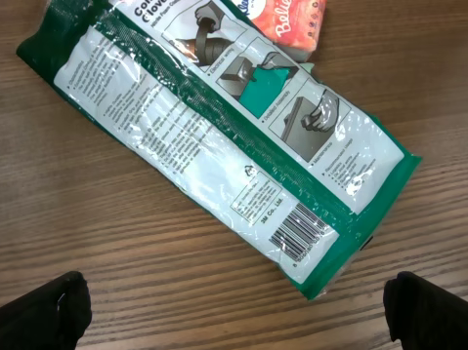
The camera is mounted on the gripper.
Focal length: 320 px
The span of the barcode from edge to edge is 3.6 cm.
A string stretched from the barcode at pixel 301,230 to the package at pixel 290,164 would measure 4.9 cm.
